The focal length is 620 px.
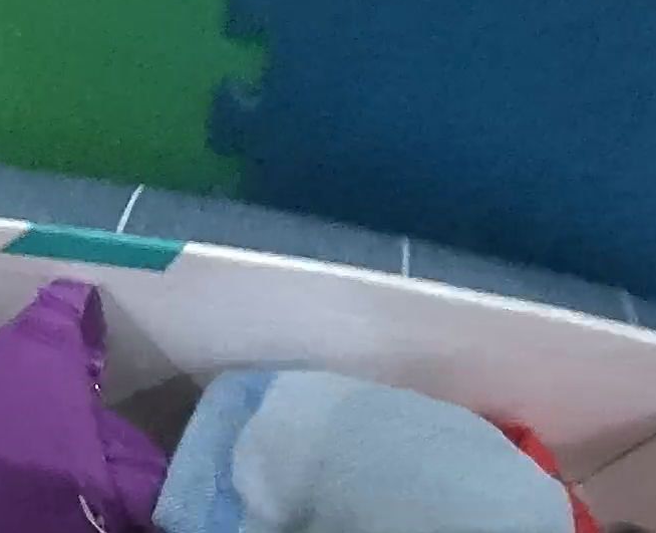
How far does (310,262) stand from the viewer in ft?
0.415

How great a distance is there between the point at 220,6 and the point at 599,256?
0.813 ft

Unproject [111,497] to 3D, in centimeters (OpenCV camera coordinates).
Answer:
(-4.6, 4.6, 11.7)

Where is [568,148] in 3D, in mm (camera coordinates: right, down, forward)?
(117, -62, 287)

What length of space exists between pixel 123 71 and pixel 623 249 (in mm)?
294

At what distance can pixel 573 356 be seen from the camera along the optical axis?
5.68 inches

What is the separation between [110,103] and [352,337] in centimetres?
25.5

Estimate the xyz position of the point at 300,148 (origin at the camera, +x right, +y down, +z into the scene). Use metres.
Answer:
(-0.015, -0.065, 0.332)

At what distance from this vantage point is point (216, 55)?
297 mm

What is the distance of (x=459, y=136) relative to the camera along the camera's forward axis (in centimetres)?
29.9

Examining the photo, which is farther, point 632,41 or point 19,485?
point 632,41

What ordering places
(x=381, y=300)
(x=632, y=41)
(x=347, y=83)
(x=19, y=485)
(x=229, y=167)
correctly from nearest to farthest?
(x=19, y=485) < (x=381, y=300) < (x=632, y=41) < (x=347, y=83) < (x=229, y=167)

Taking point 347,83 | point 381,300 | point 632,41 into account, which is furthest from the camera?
point 347,83

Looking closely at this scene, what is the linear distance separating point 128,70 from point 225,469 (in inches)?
10.05

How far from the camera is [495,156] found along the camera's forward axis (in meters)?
0.304

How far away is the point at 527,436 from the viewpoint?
17.0 cm

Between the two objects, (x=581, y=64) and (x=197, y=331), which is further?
(x=581, y=64)

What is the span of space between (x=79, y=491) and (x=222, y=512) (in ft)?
0.098

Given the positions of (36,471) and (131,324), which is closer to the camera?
(36,471)

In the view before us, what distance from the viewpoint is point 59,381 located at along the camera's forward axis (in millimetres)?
116

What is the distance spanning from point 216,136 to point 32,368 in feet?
0.796

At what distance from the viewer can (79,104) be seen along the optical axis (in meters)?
0.330

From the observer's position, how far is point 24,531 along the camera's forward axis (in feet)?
0.318
